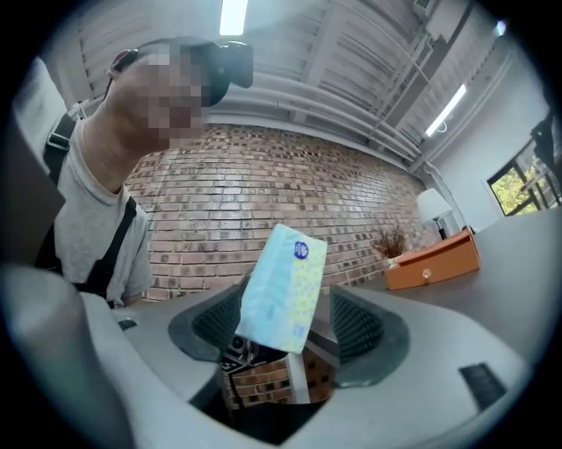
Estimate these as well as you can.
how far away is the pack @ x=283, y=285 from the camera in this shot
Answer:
Roughly 12.7 centimeters
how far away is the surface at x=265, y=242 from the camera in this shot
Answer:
Roughly 66.8 centimeters
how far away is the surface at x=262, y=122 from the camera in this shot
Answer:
Roughly 123.9 centimeters
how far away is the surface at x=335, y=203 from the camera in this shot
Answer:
Roughly 92.9 centimeters
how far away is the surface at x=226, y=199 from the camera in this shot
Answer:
Roughly 72.0 centimeters
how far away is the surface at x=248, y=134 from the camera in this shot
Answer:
Roughly 107.9 centimeters
